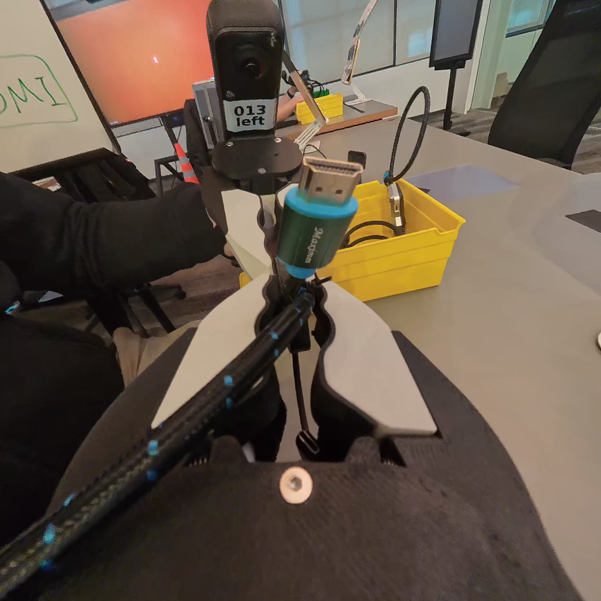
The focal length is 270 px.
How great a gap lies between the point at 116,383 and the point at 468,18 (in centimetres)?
189.3

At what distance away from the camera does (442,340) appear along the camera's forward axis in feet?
1.060

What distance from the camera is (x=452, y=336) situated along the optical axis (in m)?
0.325

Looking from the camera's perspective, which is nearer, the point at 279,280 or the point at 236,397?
the point at 236,397

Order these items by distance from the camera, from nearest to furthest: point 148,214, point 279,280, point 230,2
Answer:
point 279,280 < point 230,2 < point 148,214

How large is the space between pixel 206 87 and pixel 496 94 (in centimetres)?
475.6

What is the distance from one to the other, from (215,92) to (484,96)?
179.31 inches

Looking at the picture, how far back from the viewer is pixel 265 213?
227mm

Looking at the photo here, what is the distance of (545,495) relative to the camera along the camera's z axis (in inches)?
7.95

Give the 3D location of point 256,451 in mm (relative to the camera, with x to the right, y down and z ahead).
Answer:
(-44, 148, 260)

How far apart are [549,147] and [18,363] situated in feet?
4.585

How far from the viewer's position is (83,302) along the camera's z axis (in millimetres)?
1877

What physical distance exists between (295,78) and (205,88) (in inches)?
24.40

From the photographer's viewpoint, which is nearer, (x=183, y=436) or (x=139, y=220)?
(x=183, y=436)

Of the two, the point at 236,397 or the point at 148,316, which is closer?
the point at 236,397

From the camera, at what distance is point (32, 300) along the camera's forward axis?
1.522ft

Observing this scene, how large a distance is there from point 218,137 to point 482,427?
1845mm

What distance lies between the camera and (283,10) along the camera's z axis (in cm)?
353.7

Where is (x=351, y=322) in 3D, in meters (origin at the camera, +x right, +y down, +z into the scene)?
(0.018, 0.008, 0.096)

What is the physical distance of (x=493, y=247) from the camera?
1.451 feet

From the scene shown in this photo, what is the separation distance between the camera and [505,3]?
3477 mm

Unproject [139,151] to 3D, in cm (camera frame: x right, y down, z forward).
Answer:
(-228.8, -208.9, 375.1)

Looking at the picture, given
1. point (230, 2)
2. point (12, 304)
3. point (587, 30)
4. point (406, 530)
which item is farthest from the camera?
point (587, 30)
